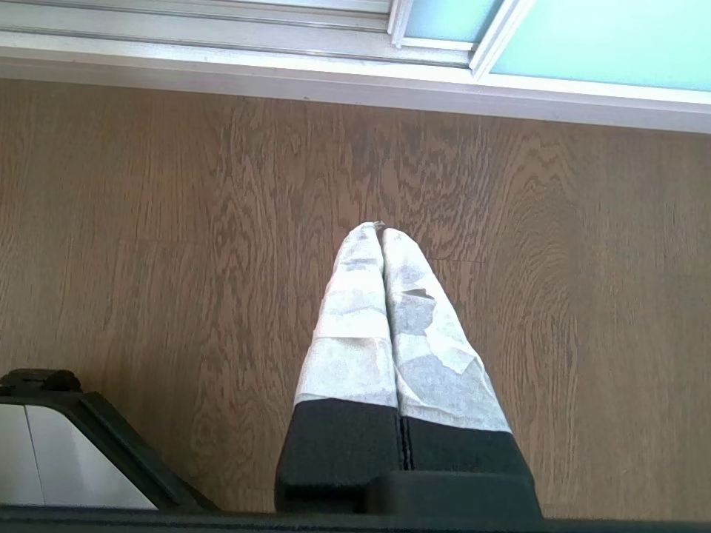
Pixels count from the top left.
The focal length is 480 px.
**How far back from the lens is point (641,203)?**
72.4 centimeters

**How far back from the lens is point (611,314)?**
70.2 centimeters

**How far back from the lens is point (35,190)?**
65.2 centimeters

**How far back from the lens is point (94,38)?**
61.5 centimeters

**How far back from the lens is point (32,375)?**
53.5 centimeters

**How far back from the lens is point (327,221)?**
68.3 centimeters

